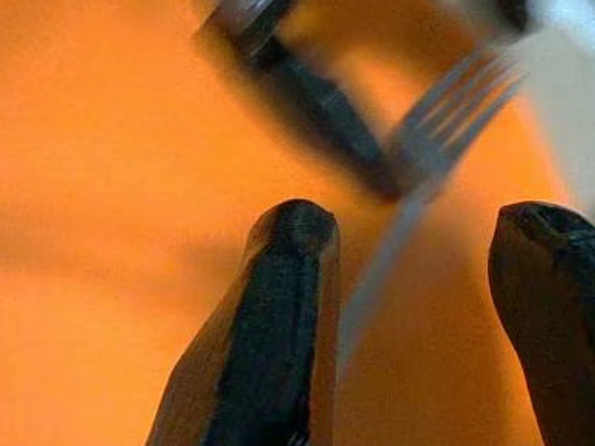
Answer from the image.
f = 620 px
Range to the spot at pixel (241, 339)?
6.6cm
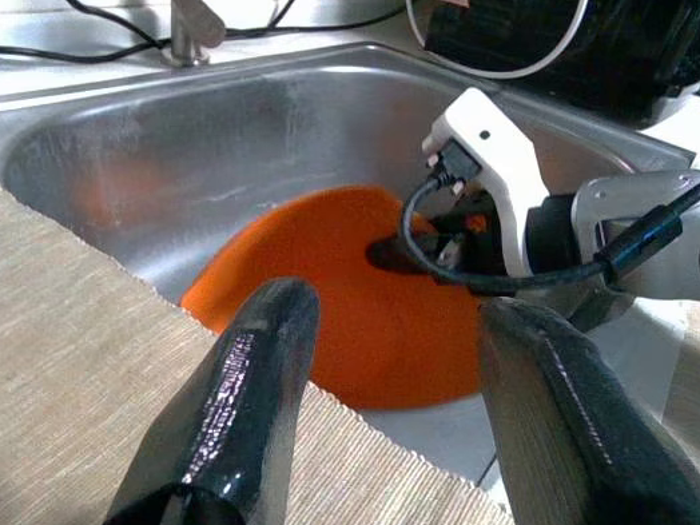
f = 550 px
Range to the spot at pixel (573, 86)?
57.4cm
